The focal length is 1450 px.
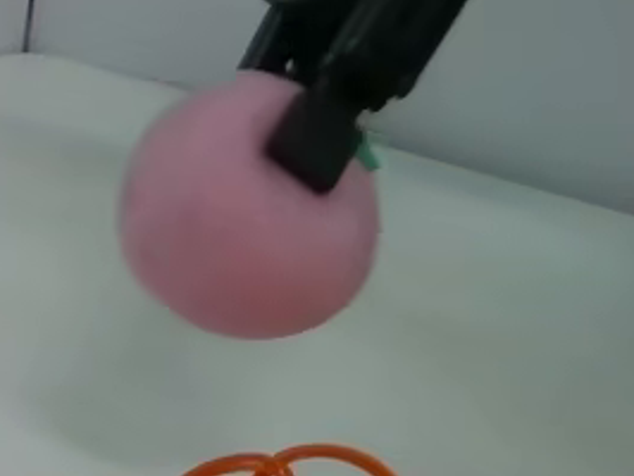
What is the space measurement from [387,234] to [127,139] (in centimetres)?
15.0

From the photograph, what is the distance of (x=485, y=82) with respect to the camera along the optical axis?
2.622ft

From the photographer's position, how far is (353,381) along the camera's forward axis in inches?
19.32

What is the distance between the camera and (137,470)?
15.81 inches

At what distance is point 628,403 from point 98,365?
193 mm

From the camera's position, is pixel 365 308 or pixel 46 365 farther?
pixel 365 308

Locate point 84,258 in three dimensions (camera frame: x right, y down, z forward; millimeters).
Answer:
(-89, 8, 554)

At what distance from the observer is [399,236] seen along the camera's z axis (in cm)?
65.7

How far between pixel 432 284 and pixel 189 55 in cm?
29.4

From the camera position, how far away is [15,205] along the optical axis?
0.596m

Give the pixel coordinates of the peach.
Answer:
(246,210)

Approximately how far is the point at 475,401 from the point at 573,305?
132 mm

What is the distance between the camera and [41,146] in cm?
68.2

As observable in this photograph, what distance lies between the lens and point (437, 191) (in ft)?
2.448

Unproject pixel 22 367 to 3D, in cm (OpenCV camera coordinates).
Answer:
(-9.2, 4.1, 45.1)

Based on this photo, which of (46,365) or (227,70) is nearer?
(46,365)

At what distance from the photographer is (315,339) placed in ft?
1.710
